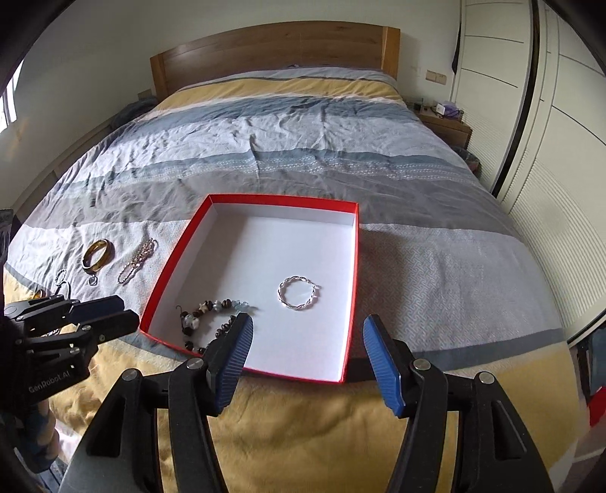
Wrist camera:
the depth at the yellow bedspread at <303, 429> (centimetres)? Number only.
16

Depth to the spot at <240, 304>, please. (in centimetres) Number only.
24

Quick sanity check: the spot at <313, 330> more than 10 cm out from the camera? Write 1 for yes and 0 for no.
1

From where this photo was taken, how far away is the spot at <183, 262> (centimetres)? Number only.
26

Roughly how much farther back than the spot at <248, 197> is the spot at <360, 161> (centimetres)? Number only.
16

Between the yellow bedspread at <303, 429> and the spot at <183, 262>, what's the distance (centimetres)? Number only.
23

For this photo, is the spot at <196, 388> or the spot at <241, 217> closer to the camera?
spot at <196, 388>

